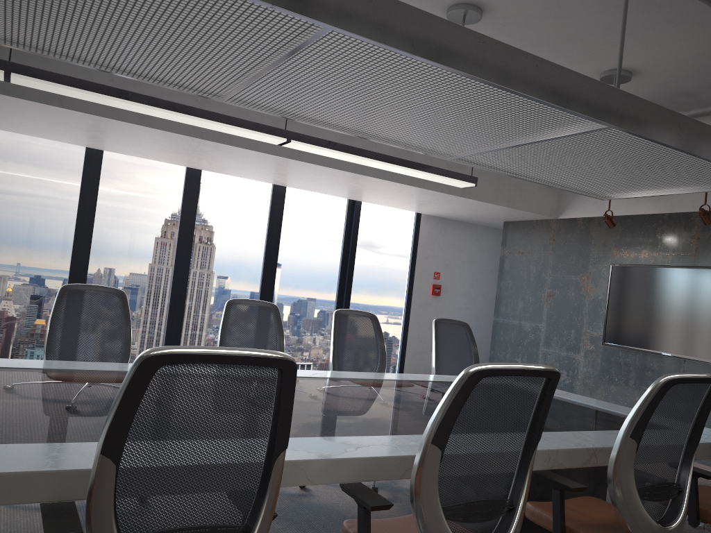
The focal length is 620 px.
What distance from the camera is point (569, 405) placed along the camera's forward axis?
392cm

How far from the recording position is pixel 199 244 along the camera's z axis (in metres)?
7.69

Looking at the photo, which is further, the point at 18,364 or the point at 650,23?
the point at 650,23

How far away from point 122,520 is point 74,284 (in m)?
2.63

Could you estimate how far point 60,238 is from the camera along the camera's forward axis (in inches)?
272

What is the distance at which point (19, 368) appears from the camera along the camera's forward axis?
9.97 ft

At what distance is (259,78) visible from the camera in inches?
121

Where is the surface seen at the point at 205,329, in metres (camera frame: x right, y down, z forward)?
(-1.89, 0.79, 7.76)

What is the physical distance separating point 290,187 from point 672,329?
474 centimetres

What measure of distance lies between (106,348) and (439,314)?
637cm

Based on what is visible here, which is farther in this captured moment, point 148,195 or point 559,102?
point 148,195

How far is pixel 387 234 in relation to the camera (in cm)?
899

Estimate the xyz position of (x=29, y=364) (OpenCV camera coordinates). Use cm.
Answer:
(-167, 50, 316)

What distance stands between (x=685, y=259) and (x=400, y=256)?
3856mm

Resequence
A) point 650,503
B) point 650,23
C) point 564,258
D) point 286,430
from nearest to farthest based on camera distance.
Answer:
point 286,430 → point 650,503 → point 650,23 → point 564,258

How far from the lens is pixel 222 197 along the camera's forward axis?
25.7 ft

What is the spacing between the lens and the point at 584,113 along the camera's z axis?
2.99 m

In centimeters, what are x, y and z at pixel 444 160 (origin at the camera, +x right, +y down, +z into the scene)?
(103, -122, 711)

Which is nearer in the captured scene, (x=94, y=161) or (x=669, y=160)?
(x=669, y=160)

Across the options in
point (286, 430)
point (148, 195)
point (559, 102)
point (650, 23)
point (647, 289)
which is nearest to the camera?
point (286, 430)

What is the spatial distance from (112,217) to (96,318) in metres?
3.74

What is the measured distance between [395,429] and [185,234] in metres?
5.53

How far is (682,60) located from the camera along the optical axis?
470cm
